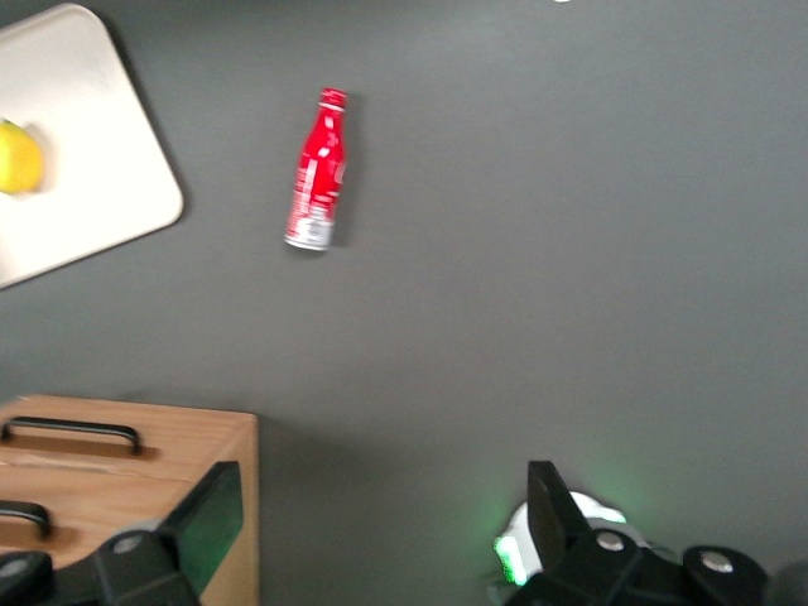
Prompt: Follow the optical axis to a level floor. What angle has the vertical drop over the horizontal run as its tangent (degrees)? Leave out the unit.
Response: 77

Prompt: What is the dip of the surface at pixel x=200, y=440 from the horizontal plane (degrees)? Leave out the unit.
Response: 90

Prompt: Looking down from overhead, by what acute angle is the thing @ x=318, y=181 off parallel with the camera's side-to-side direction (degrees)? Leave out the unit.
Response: 77

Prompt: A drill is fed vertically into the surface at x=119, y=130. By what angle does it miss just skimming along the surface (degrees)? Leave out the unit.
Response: 89

